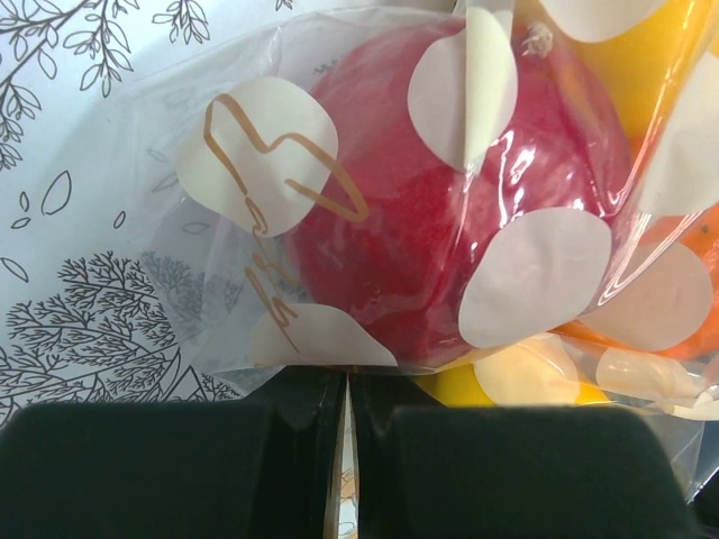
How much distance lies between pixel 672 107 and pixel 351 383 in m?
0.078

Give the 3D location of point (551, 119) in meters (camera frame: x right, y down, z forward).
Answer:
(0.034, -0.026, 0.073)

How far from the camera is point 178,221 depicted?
0.381ft

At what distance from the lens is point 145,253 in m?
0.116

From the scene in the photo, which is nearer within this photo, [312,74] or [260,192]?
[260,192]

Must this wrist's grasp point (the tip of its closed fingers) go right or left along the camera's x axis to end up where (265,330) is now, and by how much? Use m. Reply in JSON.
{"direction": "left", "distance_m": 0.017}

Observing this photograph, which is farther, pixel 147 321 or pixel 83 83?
pixel 147 321

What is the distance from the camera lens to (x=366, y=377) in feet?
0.301

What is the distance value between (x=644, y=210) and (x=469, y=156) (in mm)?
36

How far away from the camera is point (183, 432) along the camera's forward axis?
3.2 centimetres

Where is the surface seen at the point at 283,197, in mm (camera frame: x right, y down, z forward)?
(-13, -14, 83)

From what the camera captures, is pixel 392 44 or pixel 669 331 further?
pixel 669 331

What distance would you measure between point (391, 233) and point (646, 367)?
0.079 metres

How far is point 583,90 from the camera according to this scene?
0.076 metres

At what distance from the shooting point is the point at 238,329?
0.426 feet

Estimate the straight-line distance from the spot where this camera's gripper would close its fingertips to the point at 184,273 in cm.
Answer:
5.5

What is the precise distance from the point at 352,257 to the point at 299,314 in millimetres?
19

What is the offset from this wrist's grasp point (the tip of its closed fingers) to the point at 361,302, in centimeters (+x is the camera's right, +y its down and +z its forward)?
(0.3, -1.2, -6.5)

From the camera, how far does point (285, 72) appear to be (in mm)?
109

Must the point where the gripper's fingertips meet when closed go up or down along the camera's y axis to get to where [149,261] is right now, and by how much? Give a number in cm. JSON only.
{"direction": "up", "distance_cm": 2.1}

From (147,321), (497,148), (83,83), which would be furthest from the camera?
(147,321)

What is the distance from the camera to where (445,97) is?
7.2cm

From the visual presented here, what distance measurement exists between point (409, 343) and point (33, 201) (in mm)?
90

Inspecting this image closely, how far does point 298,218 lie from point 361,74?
2.8cm

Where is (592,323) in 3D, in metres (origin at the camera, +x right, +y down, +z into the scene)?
(0.058, 0.012, 0.105)

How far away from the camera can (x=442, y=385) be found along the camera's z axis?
0.105 metres

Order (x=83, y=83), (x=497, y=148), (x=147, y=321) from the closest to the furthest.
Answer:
(x=497, y=148) → (x=83, y=83) → (x=147, y=321)
